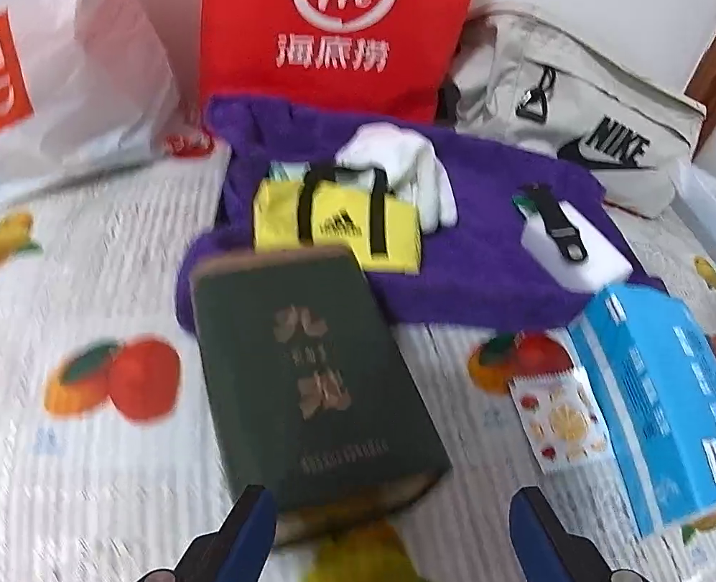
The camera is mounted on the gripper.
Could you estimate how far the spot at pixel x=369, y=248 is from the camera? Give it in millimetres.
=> About 278 mm from the camera.
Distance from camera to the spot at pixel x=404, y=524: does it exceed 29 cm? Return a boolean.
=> false
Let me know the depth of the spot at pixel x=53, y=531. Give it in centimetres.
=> Depth: 14.8 cm.
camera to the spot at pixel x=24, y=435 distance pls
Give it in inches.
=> About 6.9 in.
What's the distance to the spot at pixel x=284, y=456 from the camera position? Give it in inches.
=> About 5.4 in from the camera.
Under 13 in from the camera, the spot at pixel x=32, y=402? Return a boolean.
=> true
